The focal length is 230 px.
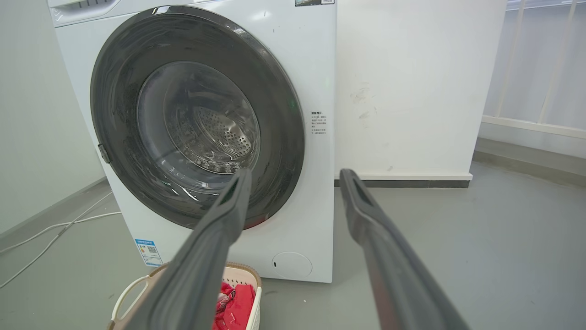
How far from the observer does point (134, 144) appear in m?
0.537

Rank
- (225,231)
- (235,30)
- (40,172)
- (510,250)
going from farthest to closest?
(40,172) → (510,250) → (235,30) → (225,231)

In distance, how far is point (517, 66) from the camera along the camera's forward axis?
118.6 cm

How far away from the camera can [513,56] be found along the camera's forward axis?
1186 millimetres

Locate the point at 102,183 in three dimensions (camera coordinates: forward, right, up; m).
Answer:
(1.310, -1.124, -0.136)

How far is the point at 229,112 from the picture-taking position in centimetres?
52.9

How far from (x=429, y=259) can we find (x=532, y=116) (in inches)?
45.55

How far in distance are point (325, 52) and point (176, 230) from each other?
0.603 metres

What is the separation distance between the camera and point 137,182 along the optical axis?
0.550 meters

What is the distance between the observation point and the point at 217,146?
569 millimetres

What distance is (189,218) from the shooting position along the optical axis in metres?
0.561

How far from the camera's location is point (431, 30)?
0.857 m

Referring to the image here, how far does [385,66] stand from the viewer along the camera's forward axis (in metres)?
0.932

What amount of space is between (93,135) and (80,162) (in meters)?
0.919

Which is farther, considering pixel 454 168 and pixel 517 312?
pixel 454 168

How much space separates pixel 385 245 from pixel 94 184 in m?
1.668

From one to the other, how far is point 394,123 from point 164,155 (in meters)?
0.919

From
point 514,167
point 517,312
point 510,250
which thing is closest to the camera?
point 517,312

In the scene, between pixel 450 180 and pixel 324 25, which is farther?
pixel 450 180

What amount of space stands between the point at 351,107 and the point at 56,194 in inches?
58.85

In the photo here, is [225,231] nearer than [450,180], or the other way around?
[225,231]

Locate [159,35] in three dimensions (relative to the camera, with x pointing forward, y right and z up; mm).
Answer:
(409, -244, 229)

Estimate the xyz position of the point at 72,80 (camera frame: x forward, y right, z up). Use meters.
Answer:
(0.495, -0.501, 0.182)
